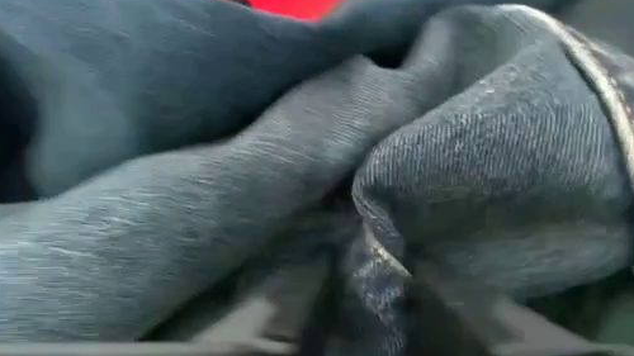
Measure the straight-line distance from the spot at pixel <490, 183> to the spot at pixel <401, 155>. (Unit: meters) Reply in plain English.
Straight-line distance, the spot at pixel <490, 183> to the spot at pixel <401, 155>: 0.020 metres.
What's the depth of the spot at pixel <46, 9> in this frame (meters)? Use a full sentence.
In this image, the depth of the spot at pixel <46, 9> is roughly 0.107 metres.
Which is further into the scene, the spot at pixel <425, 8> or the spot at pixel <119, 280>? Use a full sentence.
Of the spot at pixel <425, 8> and the spot at pixel <119, 280>, the camera is farther from the spot at pixel <425, 8>.
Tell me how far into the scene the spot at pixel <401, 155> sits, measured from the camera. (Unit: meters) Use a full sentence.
From the lens, the spot at pixel <401, 155> is about 0.087 metres away.
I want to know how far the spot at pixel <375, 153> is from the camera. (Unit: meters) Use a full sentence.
The depth of the spot at pixel <375, 153> is 0.090 metres.
